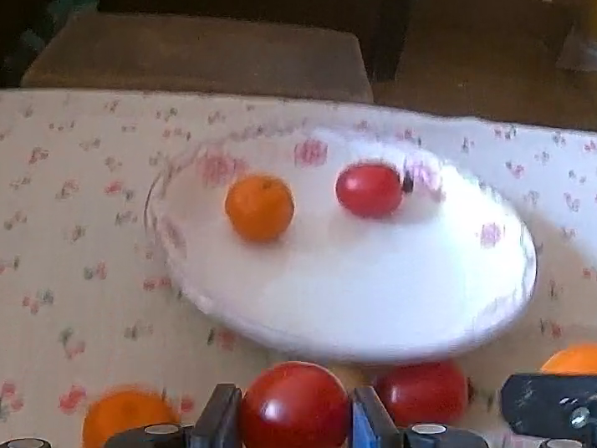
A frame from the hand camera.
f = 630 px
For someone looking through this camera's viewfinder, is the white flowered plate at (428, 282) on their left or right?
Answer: right
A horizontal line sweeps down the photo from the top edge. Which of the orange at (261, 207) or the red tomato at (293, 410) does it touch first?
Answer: the orange
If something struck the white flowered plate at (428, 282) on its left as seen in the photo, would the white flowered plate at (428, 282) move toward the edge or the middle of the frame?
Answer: the edge
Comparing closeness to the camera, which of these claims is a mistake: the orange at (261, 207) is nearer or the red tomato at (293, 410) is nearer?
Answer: the orange is nearer
